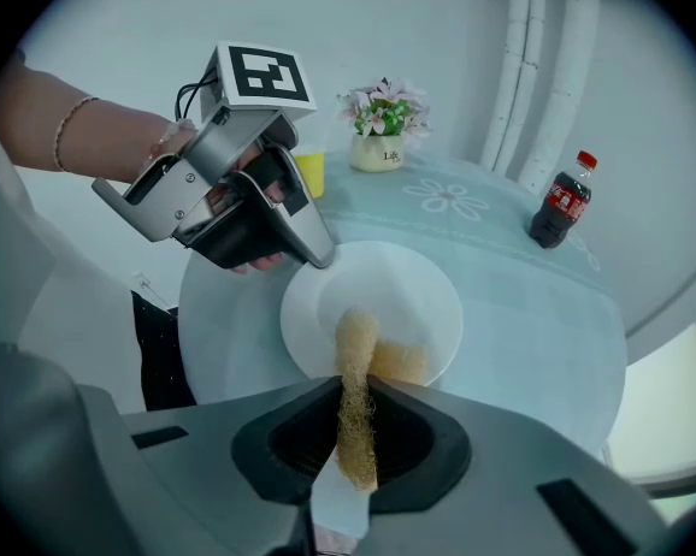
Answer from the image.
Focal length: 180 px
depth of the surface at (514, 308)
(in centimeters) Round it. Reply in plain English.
Measured from the camera, the surface at (514, 308) is 14 centimeters away.
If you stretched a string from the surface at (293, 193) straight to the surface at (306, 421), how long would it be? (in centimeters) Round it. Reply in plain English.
The straight-line distance between the surface at (293, 193) and the surface at (306, 421) is 14 centimeters.
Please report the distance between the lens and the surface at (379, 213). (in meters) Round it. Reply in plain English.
From the viewpoint of this photo, the surface at (379, 213) is 0.26 meters away.
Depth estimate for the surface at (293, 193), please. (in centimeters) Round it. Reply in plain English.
The distance from the camera to the surface at (293, 193) is 13 centimeters.
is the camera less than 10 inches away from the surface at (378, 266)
Yes
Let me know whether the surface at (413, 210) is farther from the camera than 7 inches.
Yes
